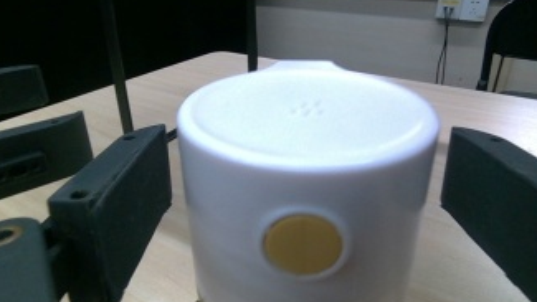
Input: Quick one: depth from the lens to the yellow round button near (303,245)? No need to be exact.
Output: Roughly 0.07 m.
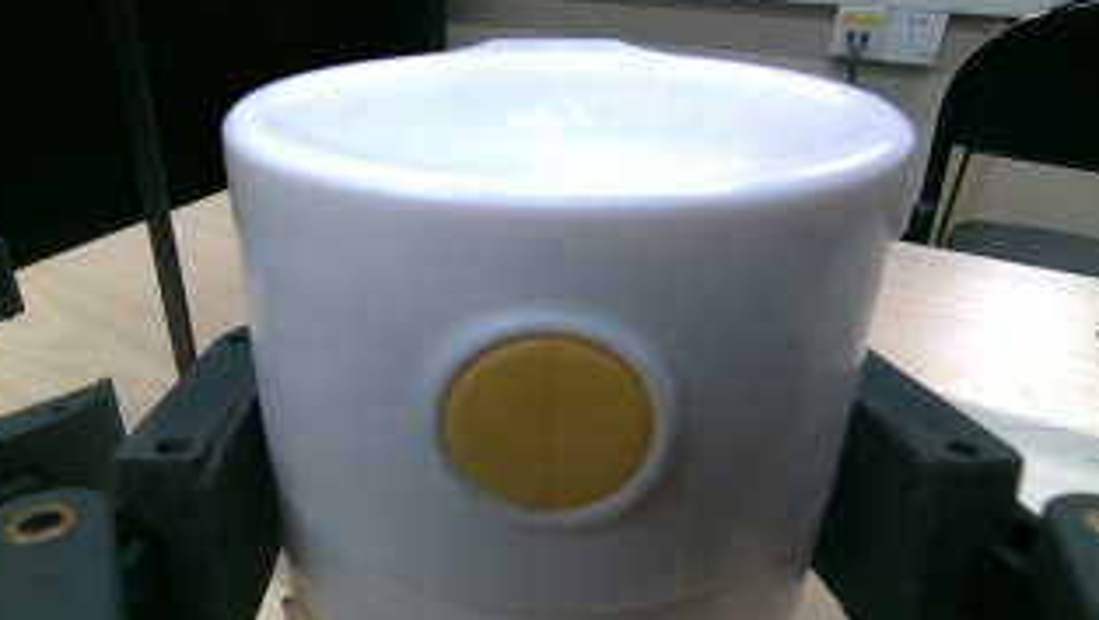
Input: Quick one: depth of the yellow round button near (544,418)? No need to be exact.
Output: Roughly 0.06 m.
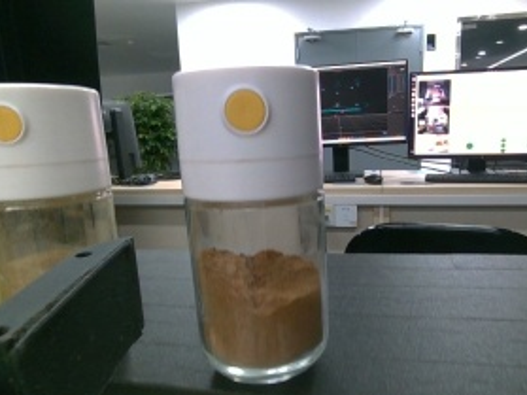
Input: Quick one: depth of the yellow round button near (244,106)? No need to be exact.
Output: Roughly 0.14 m.
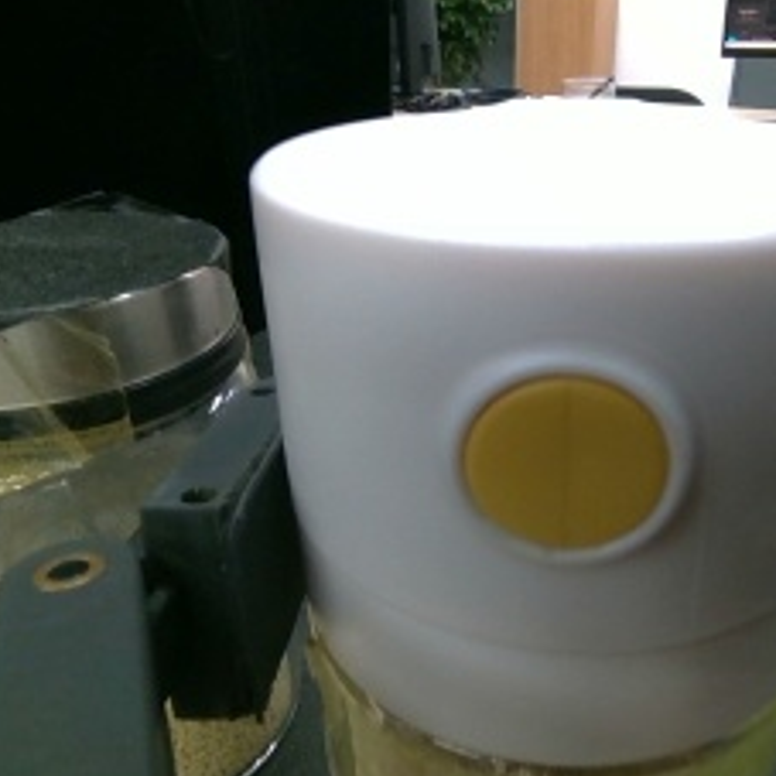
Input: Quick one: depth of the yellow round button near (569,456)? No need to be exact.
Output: Roughly 0.06 m.
